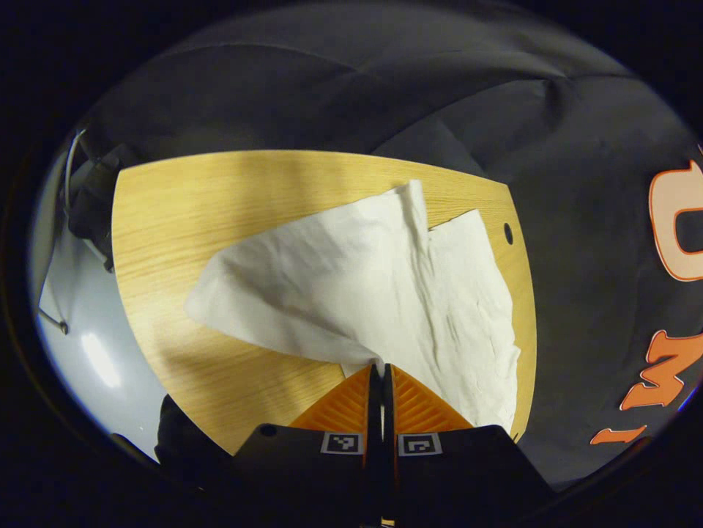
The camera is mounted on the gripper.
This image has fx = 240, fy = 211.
The camera sees point 453,365 at a depth of 26.1 centimeters.
Straight-line distance, point 299,350 to point 410,304: 12.9 centimeters.
Comparing point 357,198 with point 299,350, the nearer to the camera is point 299,350.
Point 410,304 has a depth from the camera of 23.8 centimeters.
Seen from the camera, point 272,375 lies at a depth of 15.3 centimeters.
